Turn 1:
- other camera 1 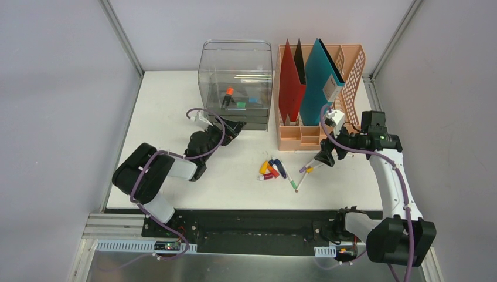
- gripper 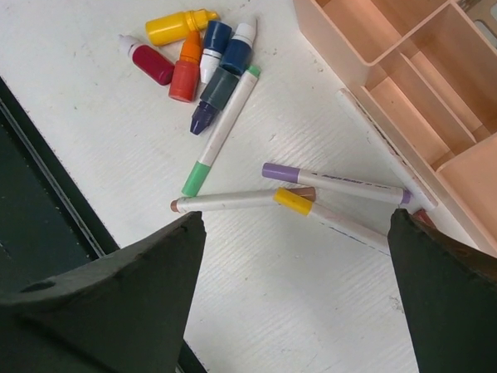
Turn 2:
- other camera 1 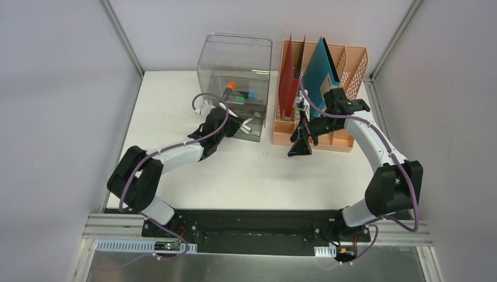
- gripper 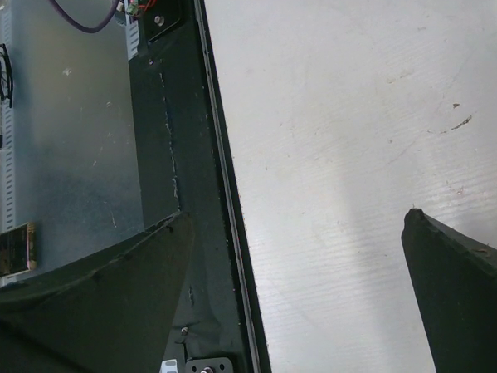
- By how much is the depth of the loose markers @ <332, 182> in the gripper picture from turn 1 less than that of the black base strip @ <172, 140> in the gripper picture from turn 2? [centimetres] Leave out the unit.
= 16.2
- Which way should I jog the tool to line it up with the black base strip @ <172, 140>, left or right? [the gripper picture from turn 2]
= left
